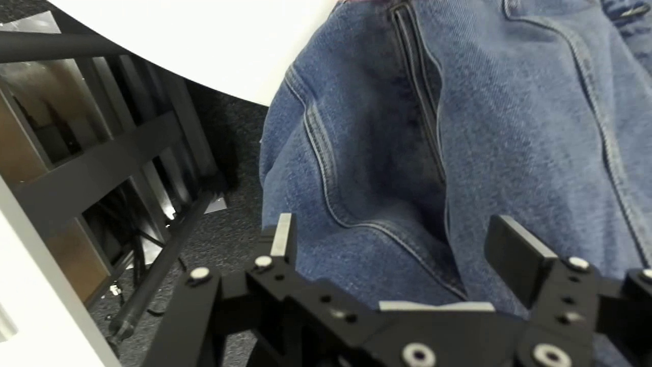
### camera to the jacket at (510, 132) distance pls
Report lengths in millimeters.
187

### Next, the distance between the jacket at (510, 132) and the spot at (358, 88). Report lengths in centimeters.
13.2

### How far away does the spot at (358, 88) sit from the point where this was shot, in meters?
0.287

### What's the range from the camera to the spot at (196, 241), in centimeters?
127.2

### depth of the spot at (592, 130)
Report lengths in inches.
7.5

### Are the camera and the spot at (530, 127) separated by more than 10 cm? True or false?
True

